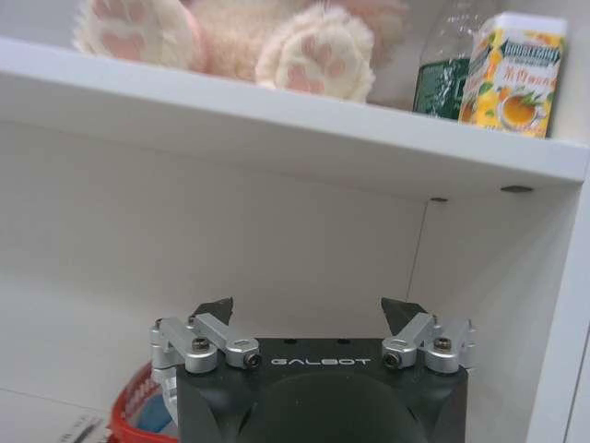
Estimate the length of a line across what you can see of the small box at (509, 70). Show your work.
Real size ≈ 5.2 cm
Edge pixels: (470, 62), (556, 80)
Size in pixels = √((556 - 470)² + (80 - 62)²) = 88 px
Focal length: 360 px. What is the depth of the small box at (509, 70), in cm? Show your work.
Distance = focal length × real size / size in pixels = 360 × 5.2 / 88 = 21.3 cm
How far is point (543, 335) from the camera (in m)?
0.19
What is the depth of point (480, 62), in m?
0.22
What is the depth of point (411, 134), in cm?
18.2
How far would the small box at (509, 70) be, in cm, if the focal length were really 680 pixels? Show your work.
Distance = focal length × real size / size in pixels = 680 × 5.2 / 88 = 40.2 cm
